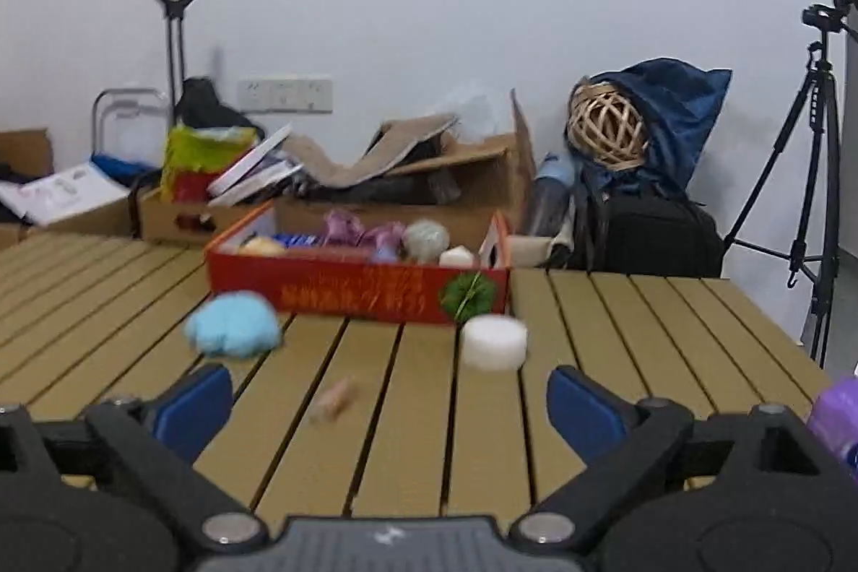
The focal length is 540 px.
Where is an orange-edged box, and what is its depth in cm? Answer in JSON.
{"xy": [399, 291], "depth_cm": 53.4}
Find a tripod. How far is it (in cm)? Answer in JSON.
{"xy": [816, 95], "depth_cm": 82.2}
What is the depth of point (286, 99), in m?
1.286
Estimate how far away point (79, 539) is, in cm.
4.7
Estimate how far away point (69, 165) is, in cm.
144.8
